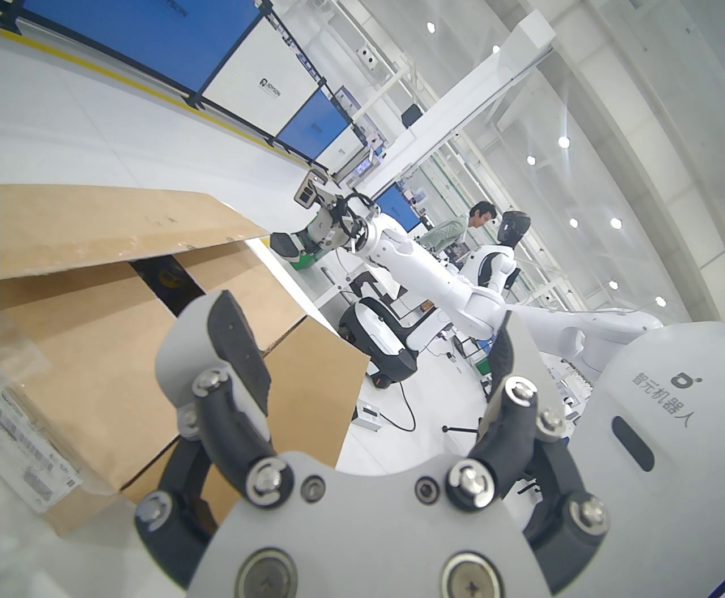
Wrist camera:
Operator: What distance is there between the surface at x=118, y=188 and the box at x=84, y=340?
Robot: 0.18m
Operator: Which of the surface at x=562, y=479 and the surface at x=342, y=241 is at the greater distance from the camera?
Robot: the surface at x=342, y=241
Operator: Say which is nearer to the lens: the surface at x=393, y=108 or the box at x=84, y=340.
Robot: the box at x=84, y=340
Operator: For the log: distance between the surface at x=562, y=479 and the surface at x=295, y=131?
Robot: 4.50m
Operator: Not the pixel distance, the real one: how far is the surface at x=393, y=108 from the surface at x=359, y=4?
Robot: 1.94m
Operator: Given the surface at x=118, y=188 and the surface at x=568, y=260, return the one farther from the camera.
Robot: the surface at x=568, y=260
